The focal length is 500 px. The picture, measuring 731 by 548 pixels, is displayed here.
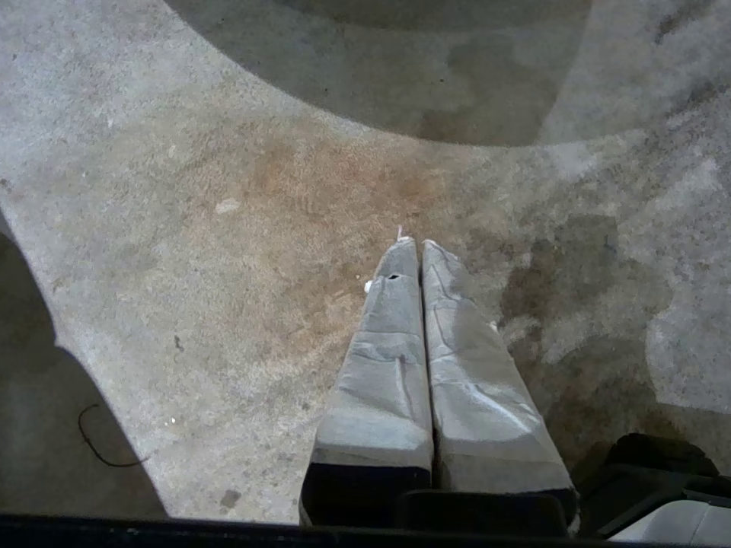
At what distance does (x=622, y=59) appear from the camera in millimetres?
619

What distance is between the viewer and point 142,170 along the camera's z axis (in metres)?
0.59

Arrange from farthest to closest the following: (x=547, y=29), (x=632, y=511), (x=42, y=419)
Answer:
(x=547, y=29)
(x=42, y=419)
(x=632, y=511)

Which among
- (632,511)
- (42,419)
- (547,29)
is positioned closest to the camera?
(632,511)

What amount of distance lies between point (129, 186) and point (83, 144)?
7.5cm

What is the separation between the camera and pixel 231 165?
1.956ft

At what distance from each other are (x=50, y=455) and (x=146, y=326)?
0.18m

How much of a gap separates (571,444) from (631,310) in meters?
0.18

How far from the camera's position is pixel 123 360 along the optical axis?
577mm

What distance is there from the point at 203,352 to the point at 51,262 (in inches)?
8.17

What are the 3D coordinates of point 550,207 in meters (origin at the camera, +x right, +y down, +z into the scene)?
(0.225, -0.081, 0.603)

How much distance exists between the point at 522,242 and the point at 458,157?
12.9cm

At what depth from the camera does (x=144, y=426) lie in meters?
0.57

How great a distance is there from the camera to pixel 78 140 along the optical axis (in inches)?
23.34

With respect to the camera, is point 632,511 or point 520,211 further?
point 520,211

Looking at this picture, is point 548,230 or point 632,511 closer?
point 632,511

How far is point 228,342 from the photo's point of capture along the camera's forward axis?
582 millimetres

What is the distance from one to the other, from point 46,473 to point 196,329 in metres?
0.23

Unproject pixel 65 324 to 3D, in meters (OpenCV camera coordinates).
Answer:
(-0.350, 0.059, 0.577)

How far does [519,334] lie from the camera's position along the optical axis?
592 millimetres

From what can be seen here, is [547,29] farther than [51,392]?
Yes

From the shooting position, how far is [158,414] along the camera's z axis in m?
0.57

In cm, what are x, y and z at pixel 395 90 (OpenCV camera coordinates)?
(3.7, -22.4, 60.8)
